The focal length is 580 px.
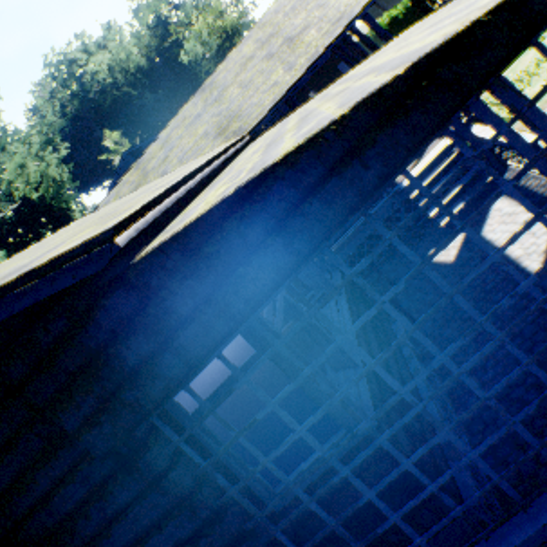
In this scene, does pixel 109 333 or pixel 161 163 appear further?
pixel 161 163

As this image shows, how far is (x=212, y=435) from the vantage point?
5.10 metres

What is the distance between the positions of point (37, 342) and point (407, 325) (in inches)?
98.0

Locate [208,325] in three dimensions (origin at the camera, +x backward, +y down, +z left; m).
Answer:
(-3.64, 0.31, 0.42)

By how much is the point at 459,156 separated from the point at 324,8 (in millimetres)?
4875

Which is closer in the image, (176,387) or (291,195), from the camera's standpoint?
(291,195)

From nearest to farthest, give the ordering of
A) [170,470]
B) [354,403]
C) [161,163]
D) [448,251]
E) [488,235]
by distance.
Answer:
[170,470], [354,403], [488,235], [448,251], [161,163]

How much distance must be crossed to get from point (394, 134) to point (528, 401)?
493cm

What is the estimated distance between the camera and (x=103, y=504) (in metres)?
4.65

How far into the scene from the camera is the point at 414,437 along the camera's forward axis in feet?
18.0

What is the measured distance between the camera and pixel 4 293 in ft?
11.5

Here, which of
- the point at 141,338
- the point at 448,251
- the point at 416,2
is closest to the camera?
the point at 141,338

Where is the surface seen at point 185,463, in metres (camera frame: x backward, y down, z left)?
(-4.69, 1.44, 0.71)

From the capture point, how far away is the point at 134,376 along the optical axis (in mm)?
3763

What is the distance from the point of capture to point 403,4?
5887 cm

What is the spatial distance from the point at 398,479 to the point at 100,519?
2.37 m

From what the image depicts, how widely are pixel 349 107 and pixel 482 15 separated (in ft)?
2.71

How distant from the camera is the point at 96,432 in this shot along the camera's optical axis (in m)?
3.89

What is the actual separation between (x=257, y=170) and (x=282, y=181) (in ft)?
0.78

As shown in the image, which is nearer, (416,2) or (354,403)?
(354,403)

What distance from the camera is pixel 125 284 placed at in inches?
141

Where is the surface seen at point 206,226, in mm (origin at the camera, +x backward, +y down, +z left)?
(-3450, -292, 410)

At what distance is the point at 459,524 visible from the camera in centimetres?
528
